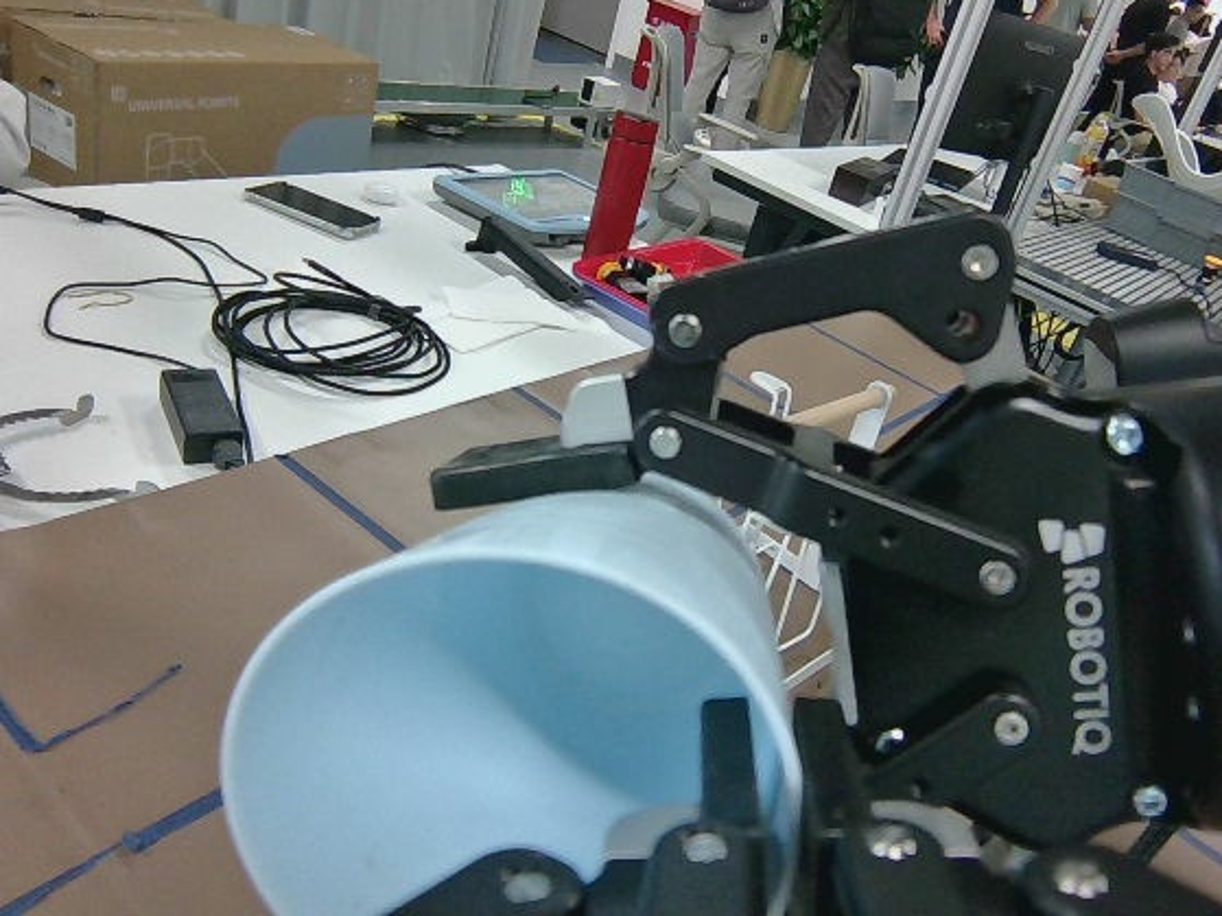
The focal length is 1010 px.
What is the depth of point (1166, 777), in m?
0.164
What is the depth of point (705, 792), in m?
0.128
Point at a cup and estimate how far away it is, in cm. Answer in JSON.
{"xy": [488, 691], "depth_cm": 19.0}
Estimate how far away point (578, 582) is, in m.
0.199
